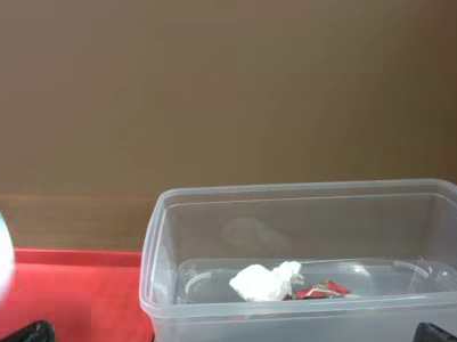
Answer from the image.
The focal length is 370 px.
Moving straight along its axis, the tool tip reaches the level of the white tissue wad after 22 cm.
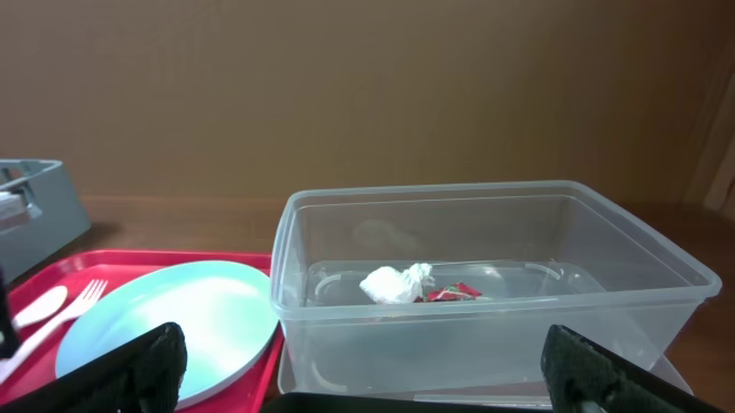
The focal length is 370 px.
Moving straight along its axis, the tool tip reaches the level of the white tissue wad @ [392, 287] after 22 cm.
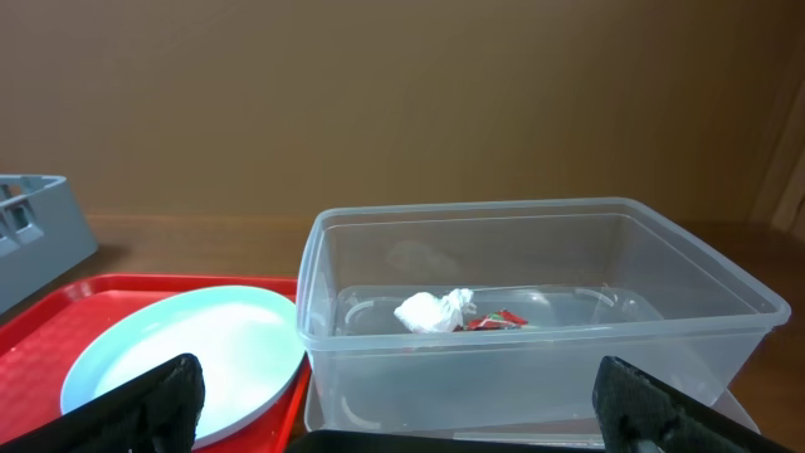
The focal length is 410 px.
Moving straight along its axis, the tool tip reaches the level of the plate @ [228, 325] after 24 cm.
